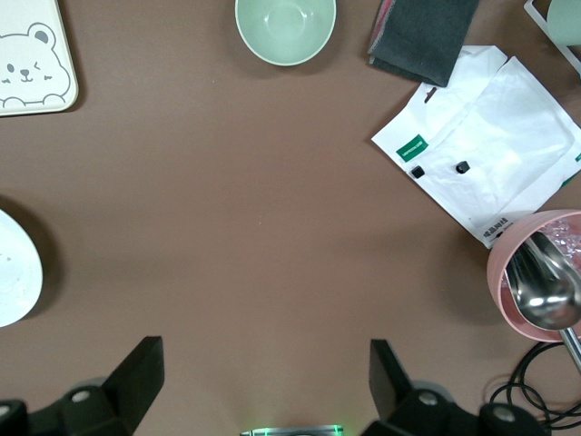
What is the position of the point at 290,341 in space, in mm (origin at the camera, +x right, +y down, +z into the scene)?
(-3, 210, 606)

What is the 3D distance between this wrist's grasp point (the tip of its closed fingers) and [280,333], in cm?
45.9

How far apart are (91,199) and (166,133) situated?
158mm

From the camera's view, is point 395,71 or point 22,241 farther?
point 22,241

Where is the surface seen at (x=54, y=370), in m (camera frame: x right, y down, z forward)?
(-0.422, 0.268, 0.618)

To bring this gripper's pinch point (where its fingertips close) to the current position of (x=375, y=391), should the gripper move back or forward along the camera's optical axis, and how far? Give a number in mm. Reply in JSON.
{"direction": "back", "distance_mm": 27}

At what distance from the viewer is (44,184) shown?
0.52m

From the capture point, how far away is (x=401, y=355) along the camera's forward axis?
0.62 metres

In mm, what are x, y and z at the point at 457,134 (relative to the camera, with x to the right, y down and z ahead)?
(236, -122, 503)

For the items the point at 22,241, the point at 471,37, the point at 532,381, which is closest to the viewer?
the point at 471,37

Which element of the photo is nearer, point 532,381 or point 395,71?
point 395,71

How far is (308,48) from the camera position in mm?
445

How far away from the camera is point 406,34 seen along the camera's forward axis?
45.0 cm

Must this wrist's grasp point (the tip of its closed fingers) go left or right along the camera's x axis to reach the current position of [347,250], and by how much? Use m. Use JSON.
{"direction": "right", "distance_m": 0.097}

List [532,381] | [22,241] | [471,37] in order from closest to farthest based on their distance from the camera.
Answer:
[471,37]
[22,241]
[532,381]

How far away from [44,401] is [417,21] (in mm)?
872

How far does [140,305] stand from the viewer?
0.58 metres

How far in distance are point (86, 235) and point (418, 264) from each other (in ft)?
1.74

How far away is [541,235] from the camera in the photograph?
51.2 centimetres

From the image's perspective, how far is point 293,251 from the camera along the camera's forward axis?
0.56 metres

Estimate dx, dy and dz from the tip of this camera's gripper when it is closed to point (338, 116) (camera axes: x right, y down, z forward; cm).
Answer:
(7.5, -20.6, 33.6)

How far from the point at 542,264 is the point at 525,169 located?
0.468 ft

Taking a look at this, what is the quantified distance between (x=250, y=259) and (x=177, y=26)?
0.34 m

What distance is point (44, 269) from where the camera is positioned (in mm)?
561

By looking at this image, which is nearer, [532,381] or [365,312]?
[365,312]

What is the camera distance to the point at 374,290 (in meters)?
0.58

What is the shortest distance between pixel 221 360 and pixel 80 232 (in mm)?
316
